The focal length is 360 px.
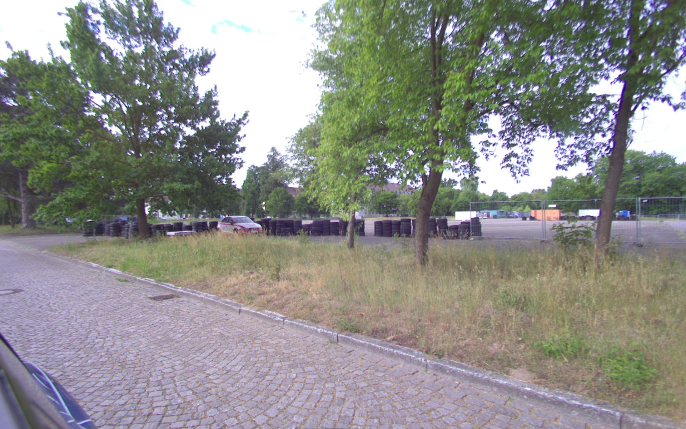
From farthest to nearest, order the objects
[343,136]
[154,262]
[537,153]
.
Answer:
[154,262]
[537,153]
[343,136]

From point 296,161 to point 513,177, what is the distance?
6.43 meters

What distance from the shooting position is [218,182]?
18.3 metres

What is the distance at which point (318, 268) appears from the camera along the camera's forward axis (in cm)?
785

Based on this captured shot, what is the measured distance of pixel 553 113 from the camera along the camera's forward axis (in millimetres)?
5297

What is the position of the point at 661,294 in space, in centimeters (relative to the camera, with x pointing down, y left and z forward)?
(106, -436, 479)

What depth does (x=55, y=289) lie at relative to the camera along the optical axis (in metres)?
8.12

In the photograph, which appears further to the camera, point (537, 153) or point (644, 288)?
point (537, 153)

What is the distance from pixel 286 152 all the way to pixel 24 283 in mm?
7734

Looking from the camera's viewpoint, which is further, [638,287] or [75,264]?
[75,264]

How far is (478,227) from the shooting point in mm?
19241

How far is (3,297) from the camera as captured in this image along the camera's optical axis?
23.6 ft

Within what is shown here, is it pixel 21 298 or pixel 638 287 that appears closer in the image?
pixel 638 287

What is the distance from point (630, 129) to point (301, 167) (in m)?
8.52

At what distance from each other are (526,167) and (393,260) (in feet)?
13.0

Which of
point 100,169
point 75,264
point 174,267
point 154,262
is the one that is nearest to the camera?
point 174,267

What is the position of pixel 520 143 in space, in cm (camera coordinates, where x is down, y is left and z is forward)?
(-165, -445, 867)

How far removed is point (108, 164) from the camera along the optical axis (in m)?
14.9

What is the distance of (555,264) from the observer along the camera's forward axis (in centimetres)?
649

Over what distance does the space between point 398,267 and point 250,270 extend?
138 inches

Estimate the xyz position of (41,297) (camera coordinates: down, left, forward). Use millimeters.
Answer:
(1652, 5981, 7202)

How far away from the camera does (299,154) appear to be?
12175mm

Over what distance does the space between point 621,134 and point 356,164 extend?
419 centimetres
